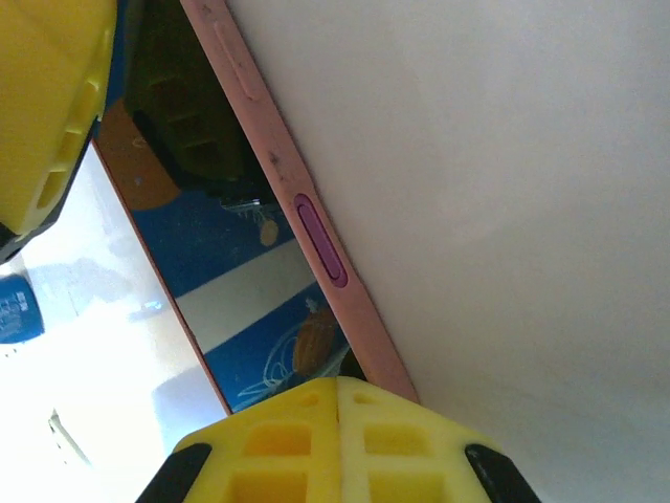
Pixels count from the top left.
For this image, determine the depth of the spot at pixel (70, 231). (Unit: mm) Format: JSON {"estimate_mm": 219}
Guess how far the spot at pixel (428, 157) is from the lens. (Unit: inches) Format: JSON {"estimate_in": 2.9}
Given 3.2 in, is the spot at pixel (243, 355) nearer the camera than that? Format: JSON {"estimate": false}
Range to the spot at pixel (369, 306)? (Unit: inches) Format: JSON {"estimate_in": 3.6}
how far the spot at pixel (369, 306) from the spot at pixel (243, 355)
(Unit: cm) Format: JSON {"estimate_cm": 4.0}
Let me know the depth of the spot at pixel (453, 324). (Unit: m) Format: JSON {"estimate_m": 0.080}
